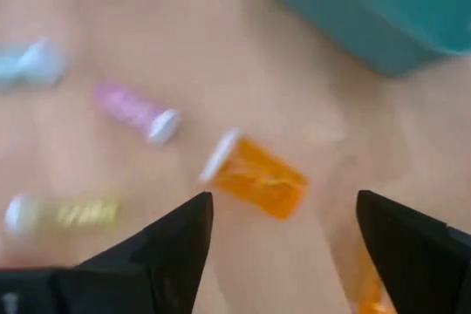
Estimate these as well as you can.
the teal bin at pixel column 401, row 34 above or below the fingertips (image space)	above
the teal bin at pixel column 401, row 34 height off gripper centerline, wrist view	up: 66mm
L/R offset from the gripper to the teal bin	right: 81mm
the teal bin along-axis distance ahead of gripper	101mm
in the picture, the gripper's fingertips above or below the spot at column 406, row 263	above
